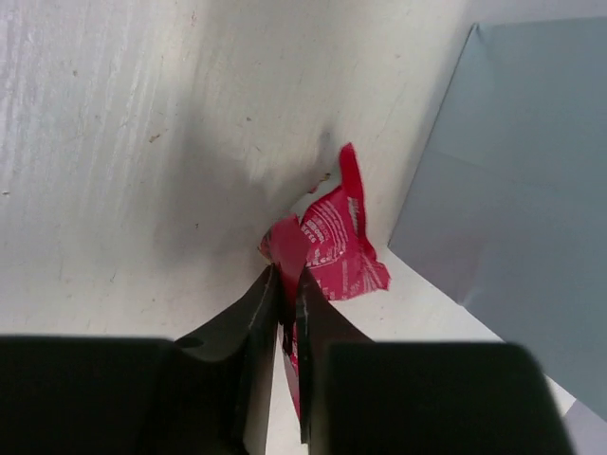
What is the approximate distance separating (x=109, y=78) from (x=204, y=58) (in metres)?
0.030

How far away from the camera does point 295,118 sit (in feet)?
0.471

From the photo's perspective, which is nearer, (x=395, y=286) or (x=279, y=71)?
(x=279, y=71)

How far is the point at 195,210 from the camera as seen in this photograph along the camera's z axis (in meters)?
0.144

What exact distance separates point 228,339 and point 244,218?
83 millimetres

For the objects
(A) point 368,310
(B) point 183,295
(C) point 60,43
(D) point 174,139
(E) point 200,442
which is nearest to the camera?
(E) point 200,442

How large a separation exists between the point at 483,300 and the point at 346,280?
0.180 feet

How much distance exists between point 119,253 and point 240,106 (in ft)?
0.232

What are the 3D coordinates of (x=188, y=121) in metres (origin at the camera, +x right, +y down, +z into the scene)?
(-0.040, -0.039, 0.129)

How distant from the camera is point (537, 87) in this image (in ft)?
0.438

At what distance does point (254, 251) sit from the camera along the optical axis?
0.162 metres

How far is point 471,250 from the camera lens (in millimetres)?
151

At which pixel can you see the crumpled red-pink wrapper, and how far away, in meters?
(334,242), 0.153 meters

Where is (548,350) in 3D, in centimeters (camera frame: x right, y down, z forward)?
(8.2, 3.9, 12.2)

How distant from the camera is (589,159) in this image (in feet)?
0.383

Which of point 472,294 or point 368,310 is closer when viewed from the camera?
point 472,294

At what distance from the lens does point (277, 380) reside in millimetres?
204

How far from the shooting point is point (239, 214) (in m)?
0.152
